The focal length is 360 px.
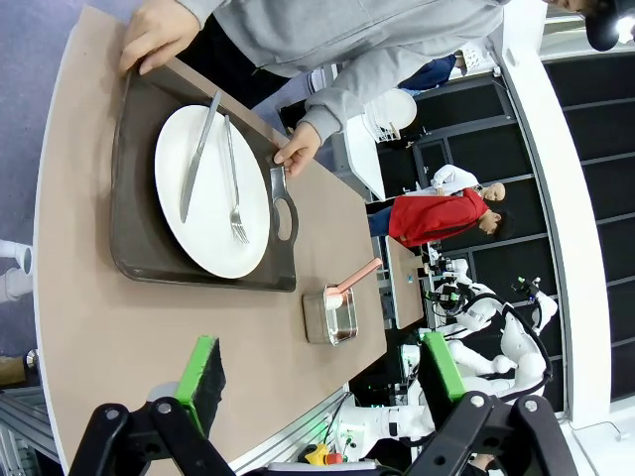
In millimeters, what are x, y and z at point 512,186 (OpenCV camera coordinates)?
(2579, -744, 4242)

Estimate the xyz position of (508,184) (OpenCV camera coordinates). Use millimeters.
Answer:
(2531, -772, 4264)

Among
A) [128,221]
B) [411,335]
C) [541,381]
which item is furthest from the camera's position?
[411,335]

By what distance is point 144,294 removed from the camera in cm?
36.8

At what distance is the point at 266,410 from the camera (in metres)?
0.531

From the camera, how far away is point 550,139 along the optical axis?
3.797m

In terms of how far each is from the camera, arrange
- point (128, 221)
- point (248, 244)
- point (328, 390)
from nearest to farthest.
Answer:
point (128, 221) → point (248, 244) → point (328, 390)

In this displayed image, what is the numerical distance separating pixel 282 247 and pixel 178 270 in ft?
0.869

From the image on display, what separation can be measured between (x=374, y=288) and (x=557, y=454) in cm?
122.0

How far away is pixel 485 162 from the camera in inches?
174.03

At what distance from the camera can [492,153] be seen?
437.7 cm

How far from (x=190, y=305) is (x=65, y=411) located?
214 millimetres

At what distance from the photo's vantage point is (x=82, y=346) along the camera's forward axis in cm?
28.1

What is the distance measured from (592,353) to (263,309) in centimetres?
450.1

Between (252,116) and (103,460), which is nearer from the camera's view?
(103,460)

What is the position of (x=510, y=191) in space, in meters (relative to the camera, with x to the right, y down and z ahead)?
(2.547, -0.677, 4.248)

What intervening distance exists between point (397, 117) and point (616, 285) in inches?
146.39

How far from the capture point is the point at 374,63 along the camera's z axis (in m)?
0.678

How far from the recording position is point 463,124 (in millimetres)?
4568

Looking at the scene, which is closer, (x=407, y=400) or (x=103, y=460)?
(x=103, y=460)

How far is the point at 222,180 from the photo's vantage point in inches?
20.62

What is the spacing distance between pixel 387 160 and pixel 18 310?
483.8 centimetres

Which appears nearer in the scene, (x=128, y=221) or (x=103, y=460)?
(x=103, y=460)
